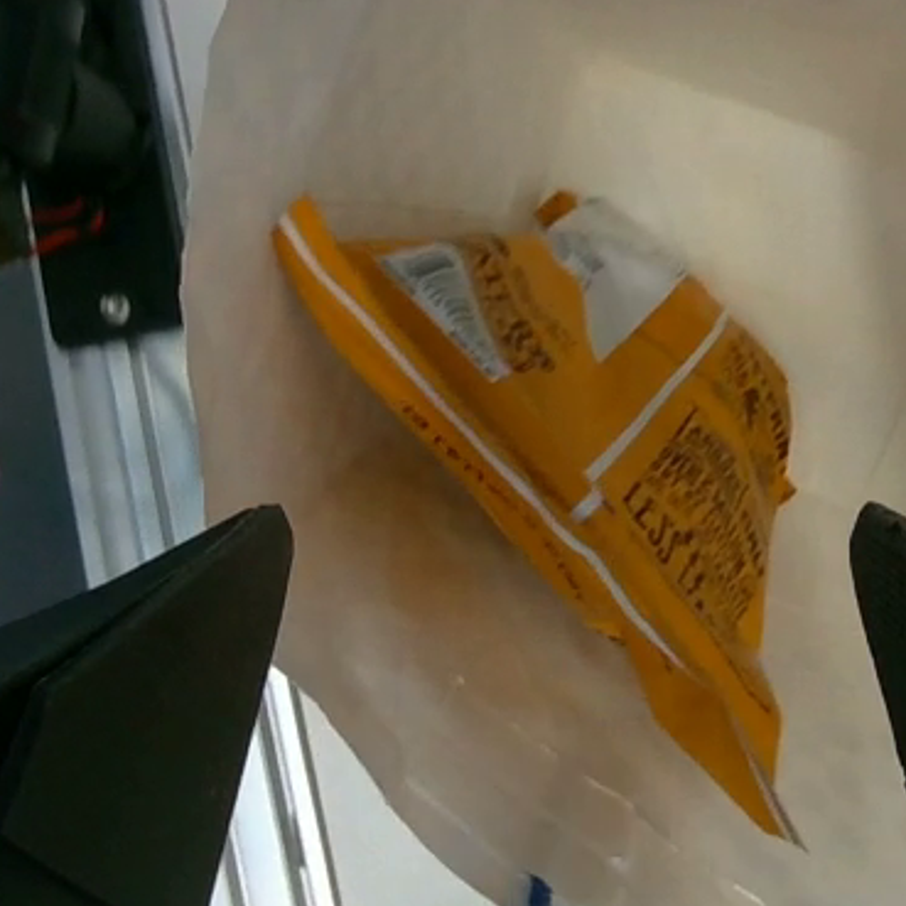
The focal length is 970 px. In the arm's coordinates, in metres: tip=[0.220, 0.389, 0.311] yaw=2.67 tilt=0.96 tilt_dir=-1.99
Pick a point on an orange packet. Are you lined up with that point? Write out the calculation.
Orange packet: at (615, 425)
Going straight down, the gripper lands at: (594, 482)
Offset right in the picture ~ 0.003 m
Offset up in the picture ~ 0.015 m
Picture right, in the arm's axes = (cos(yaw), sin(yaw)) = (cos(2.67), sin(2.67)) = (-0.891, 0.454)
Picture up, in the arm's axes = (-sin(yaw), cos(yaw)) = (-0.454, -0.891)
Move = offset right * picture right + offset up * picture up = 0.003 * (-0.891, 0.454) + 0.015 * (-0.454, -0.891) = (-0.009, -0.012) m
New position = tip + move = (0.220, 0.389) + (-0.009, -0.012) = (0.211, 0.377) m
Length of the move = sqrt((-0.009)**2 + (-0.012)**2) = 0.015 m
Lined up (within 0.02 m)? 0.015 < 0.02, so yes
